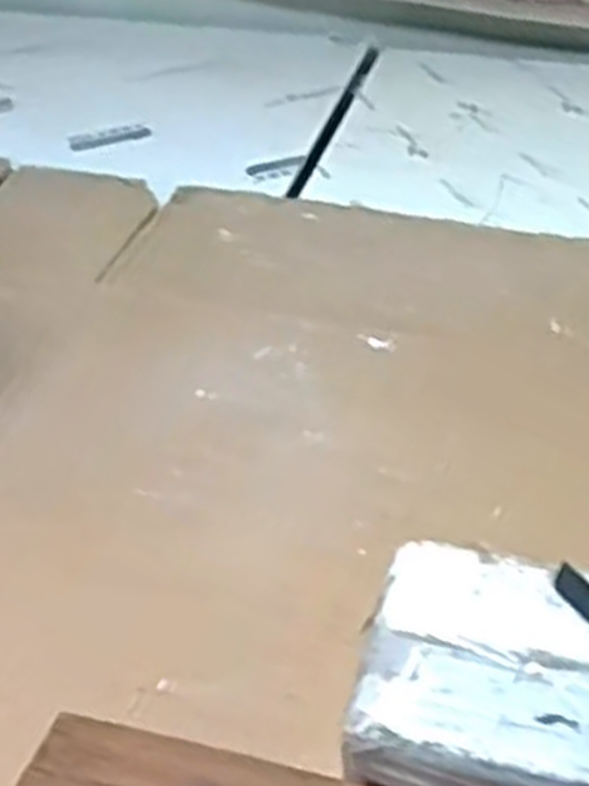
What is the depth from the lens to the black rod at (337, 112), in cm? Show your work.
Edges: (376, 46), (290, 198)
Actual size across the line of sight ≈ 18.0 cm
Size in pixels = √((376 - 290)² + (198 - 46)²) = 175 px
Focal length ≈ 1170 px
Distance from the camera = focal length · actual size / size in pixels = 1170 · 18.0 / 175 = 120.3 cm
